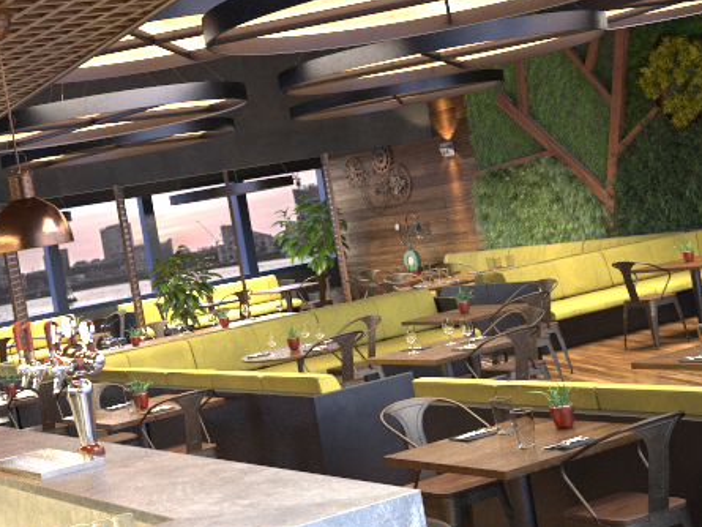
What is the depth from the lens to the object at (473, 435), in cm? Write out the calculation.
Opposite edges: (453, 440), (497, 428)
Real size across the line of sight ≈ 22.5 cm
Size in the image = √((497 - 453)² + (440 - 428)²) = 46 px
Focal length ≈ 1400 px
Distance = focal length × real size / size in the image = 1400 × 22.5 / 46 = 684.8 cm
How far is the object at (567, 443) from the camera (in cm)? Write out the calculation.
Opposite edges: (548, 450), (595, 437)
Real size across the line of sight ≈ 21.7 cm
Size in the image = √((595 - 548)² + (450 - 437)²) = 49 px
Distance = focal length × real size / size in the image = 1400 × 21.7 / 49 = 620.0 cm
